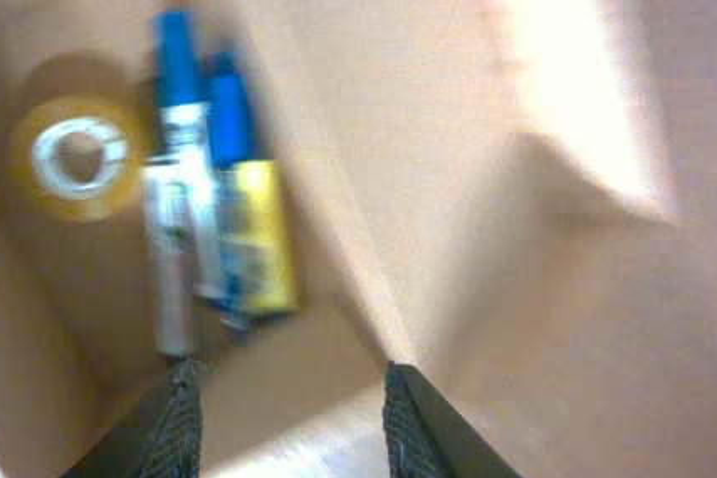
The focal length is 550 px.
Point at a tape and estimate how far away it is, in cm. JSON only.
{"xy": [78, 124], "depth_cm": 24.2}
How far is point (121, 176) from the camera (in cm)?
24.8
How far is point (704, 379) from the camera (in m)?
0.352
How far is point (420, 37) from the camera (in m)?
0.205
